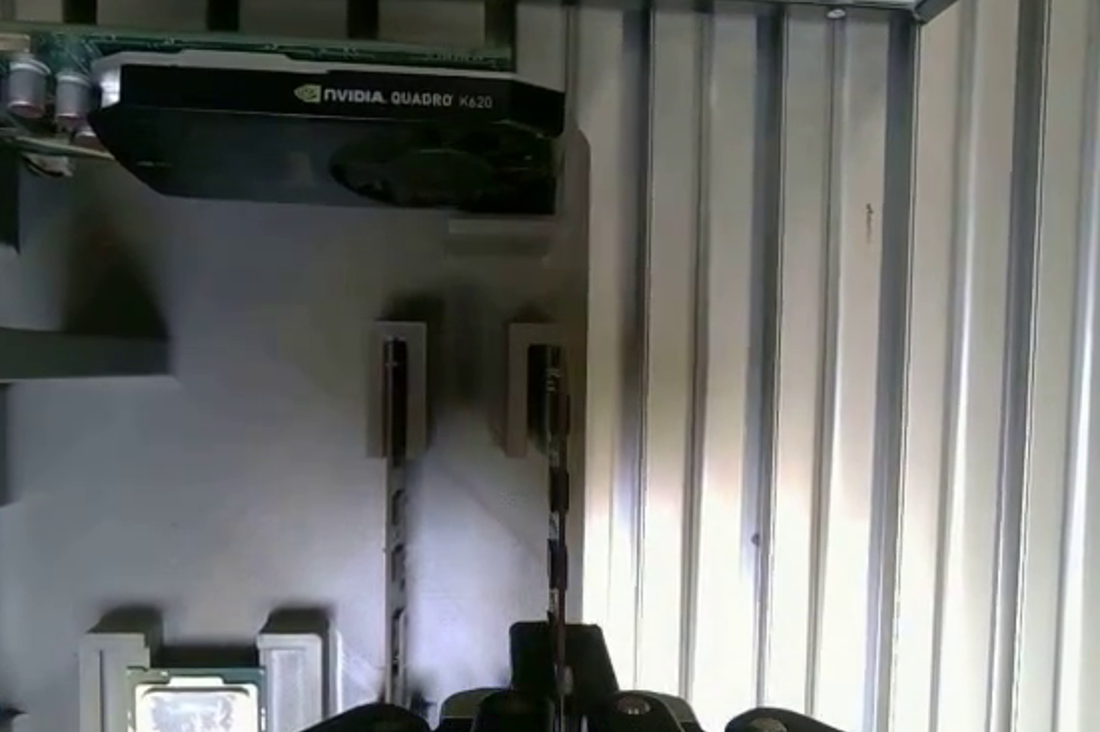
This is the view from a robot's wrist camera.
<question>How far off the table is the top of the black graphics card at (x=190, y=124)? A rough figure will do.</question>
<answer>The top of the black graphics card at (x=190, y=124) is 3 inches above the table.</answer>
